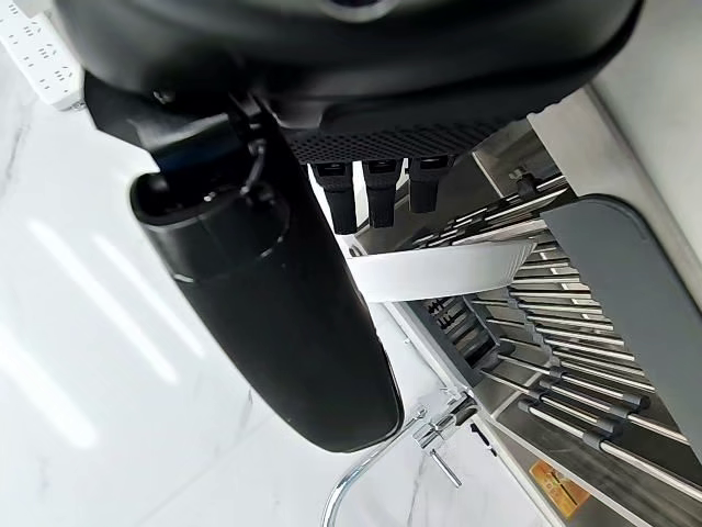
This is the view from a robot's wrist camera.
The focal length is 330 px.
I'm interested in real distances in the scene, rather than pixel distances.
- distance the spot at pixel column 495, row 507 to the spot at pixel column 270, row 317: 0.712 m.
- estimated depth of the spot at pixel column 608, row 78: 0.083 m.
- the spot at pixel column 512, row 492 vs the spot at pixel column 270, row 317 farther: The spot at pixel column 512, row 492.
